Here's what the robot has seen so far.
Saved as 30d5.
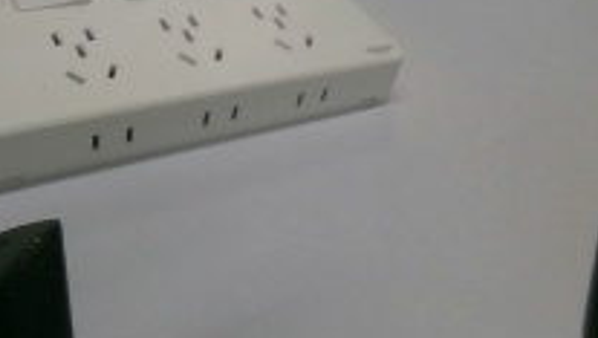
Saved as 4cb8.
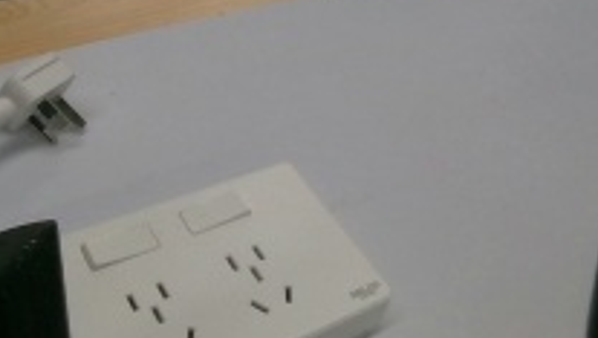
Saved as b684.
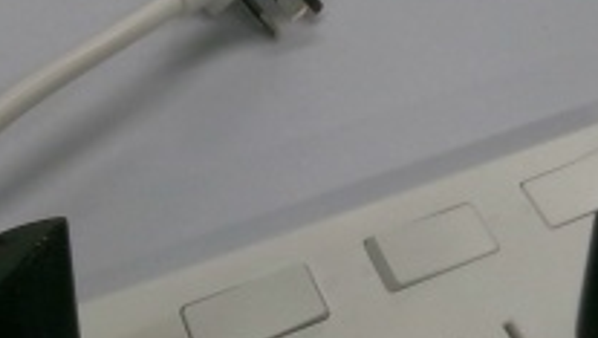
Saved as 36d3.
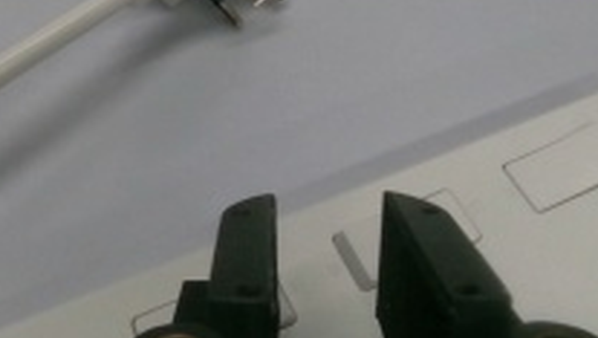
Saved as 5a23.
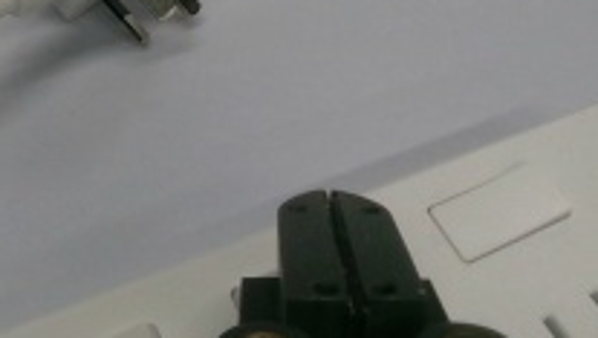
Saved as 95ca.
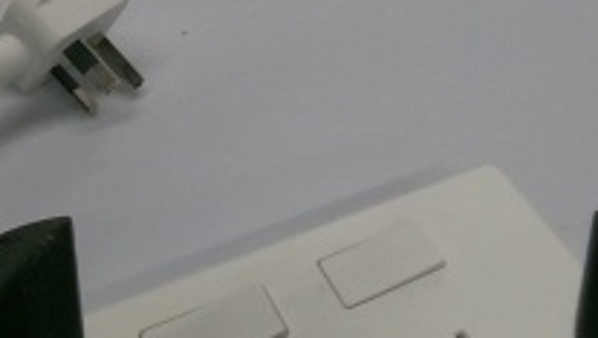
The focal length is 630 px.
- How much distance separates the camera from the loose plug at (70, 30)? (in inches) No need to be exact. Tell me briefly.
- I'd estimate 7 in.
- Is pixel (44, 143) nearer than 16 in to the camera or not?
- yes
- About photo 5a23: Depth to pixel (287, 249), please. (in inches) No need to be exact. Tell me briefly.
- 3 in or so.
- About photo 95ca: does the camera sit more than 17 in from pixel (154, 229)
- no
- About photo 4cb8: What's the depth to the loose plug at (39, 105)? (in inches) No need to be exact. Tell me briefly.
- Somewhere near 12 in.
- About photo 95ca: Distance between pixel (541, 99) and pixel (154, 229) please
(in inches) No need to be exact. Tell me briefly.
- It's about 6 in.
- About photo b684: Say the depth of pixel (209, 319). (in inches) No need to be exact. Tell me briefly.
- Its depth is about 5 in.
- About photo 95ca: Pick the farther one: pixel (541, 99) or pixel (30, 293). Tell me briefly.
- Pixel (541, 99) is the more distant one.
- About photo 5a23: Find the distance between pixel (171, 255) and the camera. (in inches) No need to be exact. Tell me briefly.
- Close to 6 in.
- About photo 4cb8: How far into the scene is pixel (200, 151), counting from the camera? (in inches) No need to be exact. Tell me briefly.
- About 13 in.
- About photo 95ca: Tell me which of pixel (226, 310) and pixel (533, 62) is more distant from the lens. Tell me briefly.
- That would be pixel (533, 62).
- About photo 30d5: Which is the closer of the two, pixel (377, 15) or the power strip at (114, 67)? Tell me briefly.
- The power strip at (114, 67) sits closer.
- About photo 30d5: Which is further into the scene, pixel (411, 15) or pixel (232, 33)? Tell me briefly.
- I'd go with pixel (411, 15).
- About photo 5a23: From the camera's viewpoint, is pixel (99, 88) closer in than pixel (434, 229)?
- no
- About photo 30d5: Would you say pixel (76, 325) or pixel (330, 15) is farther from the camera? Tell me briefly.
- That's pixel (330, 15).
